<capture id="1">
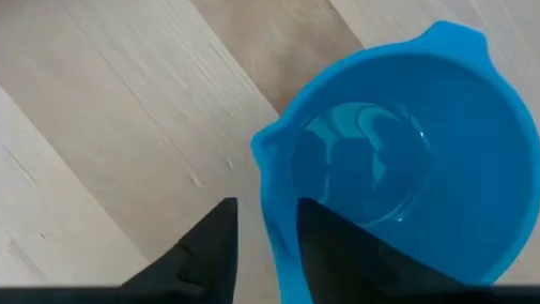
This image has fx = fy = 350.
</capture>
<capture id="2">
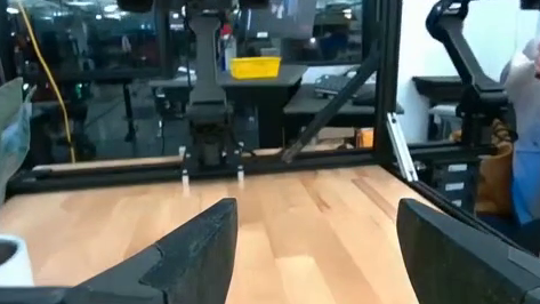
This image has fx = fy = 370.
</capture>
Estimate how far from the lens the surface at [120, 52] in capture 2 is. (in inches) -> Somewhere near 124.8 inches.
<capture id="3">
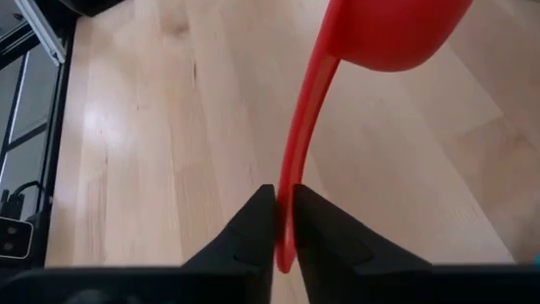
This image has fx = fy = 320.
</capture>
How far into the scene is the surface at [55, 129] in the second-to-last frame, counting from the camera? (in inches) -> 104.9 inches from the camera.
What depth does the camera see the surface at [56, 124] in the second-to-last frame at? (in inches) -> 102.8 inches.
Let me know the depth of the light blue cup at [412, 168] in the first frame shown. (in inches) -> Maybe 6.2 inches.
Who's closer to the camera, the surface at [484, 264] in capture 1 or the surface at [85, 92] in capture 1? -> The surface at [484, 264] in capture 1.
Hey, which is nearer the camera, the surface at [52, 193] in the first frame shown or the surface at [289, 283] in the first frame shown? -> Going with the surface at [289, 283] in the first frame shown.
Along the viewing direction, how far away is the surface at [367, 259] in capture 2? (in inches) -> 18.1 inches.
